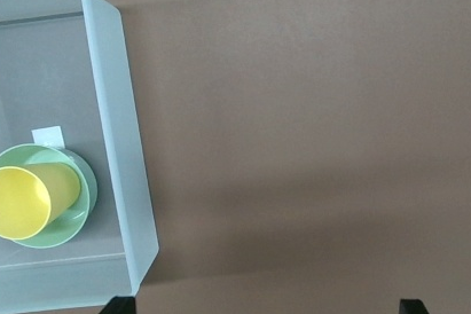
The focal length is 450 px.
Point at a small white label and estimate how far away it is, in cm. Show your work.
Position in the image: (48, 135)
Endpoints: (33, 136), (62, 136)
Size in pixels = 62 - 33 = 29 px
Physical size ≈ 3.5 cm
Distance from the camera = focal length · physical size / size in pixels = 450 · 3.5 / 29 = 54.3 cm
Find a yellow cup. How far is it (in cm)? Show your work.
Position in the image: (21, 198)
Endpoints: (26, 165), (31, 236)
Size in pixels = √((31 - 26)² + (236 - 165)²) = 71 px
Physical size ≈ 7.5 cm
Distance from the camera = focal length · physical size / size in pixels = 450 · 7.5 / 71 = 47.5 cm
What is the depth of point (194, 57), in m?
0.515
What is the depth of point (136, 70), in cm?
51.9
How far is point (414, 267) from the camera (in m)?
0.546
